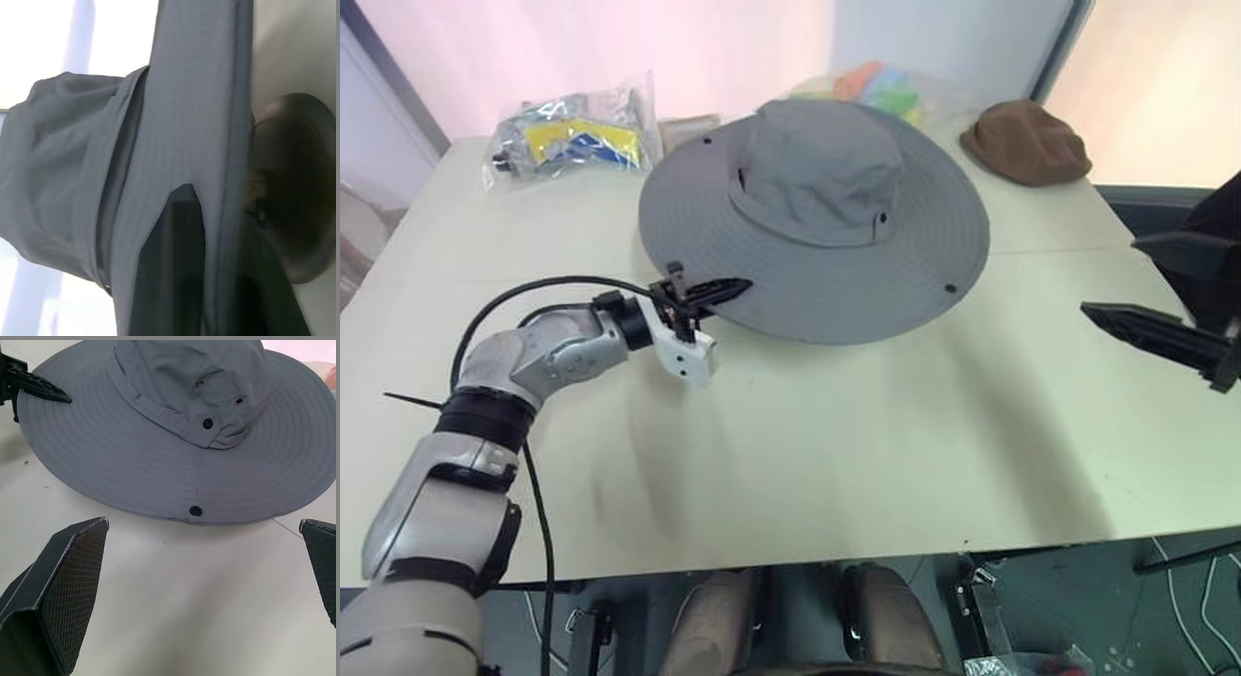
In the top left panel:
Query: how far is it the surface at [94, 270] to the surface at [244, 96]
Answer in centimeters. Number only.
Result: 15.4
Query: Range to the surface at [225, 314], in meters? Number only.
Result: 0.060
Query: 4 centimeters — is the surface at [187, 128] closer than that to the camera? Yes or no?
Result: no
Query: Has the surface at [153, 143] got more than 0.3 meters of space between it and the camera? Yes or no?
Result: no
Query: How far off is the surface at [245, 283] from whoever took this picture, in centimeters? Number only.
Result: 6.0
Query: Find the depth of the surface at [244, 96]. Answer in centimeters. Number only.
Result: 6.5
